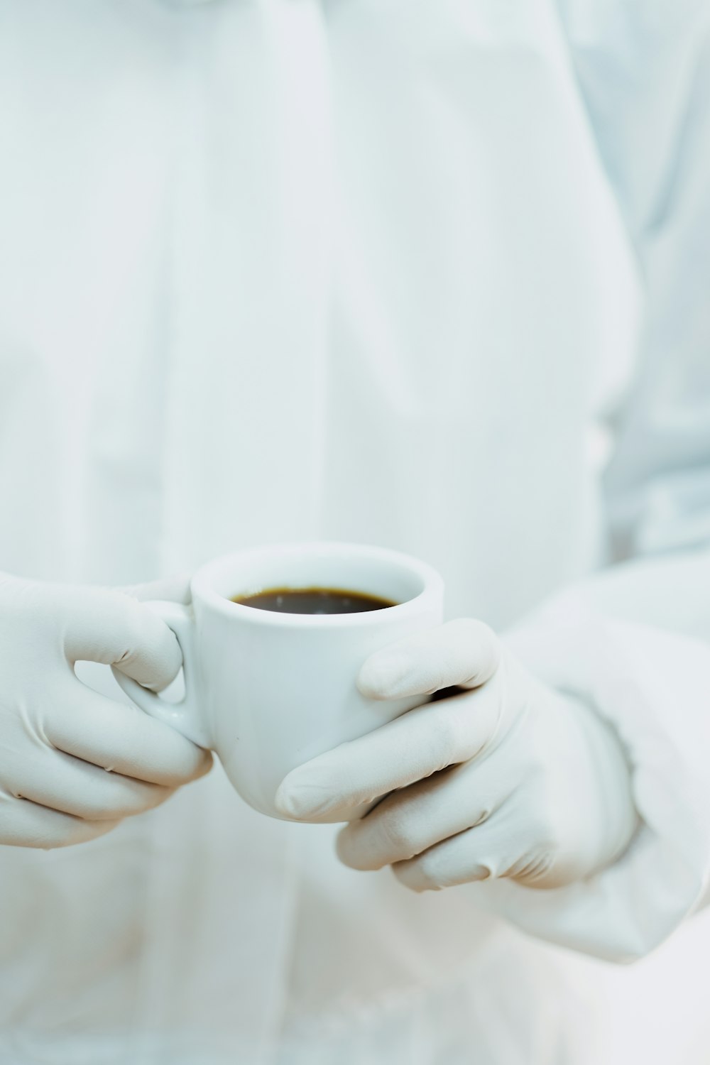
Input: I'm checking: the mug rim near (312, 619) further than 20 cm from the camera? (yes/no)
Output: yes
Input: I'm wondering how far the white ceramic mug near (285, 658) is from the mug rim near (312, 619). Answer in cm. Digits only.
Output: 1.5
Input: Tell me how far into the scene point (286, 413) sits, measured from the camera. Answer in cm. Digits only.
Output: 52.2
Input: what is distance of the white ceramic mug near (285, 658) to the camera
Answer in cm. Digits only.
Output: 40.2
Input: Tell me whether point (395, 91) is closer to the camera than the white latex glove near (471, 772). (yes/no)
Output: no
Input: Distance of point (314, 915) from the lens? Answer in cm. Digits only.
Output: 58.4
